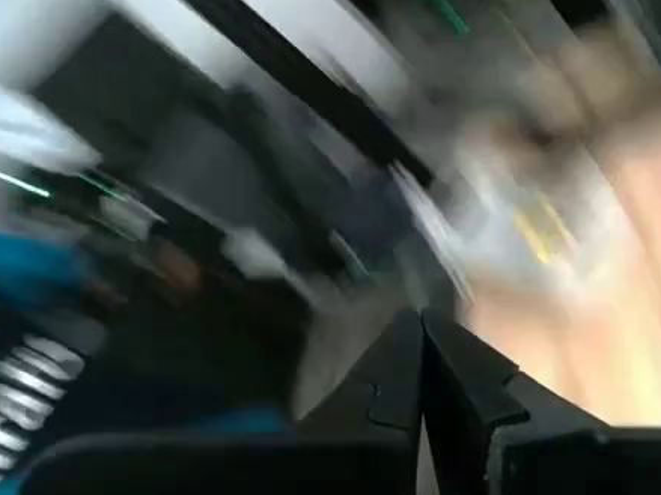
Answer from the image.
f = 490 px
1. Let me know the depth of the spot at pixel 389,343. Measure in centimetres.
about 8.6 cm
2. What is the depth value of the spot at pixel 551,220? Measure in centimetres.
about 51.1 cm
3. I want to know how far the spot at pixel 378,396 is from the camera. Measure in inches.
about 2.6 in
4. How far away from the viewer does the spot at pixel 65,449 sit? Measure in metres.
about 0.038 m
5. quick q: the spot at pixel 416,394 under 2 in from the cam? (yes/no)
no
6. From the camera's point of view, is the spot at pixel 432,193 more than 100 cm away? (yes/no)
no
